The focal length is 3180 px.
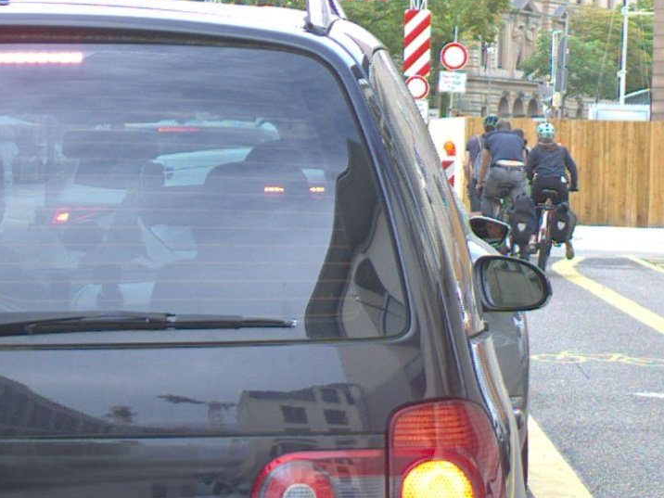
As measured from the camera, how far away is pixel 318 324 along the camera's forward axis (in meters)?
4.83

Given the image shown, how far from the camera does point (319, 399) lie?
4712mm

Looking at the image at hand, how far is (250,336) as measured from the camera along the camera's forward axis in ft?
18.3

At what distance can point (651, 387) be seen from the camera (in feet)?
63.5

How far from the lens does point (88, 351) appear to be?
7602mm

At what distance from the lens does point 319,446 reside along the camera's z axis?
186 inches

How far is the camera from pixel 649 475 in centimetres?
1439

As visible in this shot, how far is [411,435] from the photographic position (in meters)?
4.81

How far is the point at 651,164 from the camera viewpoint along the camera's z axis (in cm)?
5947
